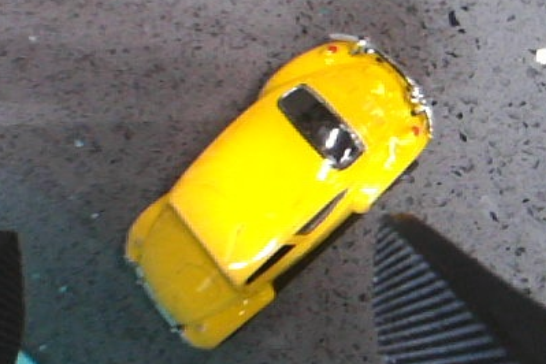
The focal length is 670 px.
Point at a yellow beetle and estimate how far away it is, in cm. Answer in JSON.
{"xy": [338, 123], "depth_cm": 18.2}
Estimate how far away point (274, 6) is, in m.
0.237
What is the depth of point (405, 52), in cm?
21.5
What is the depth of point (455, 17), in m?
0.207
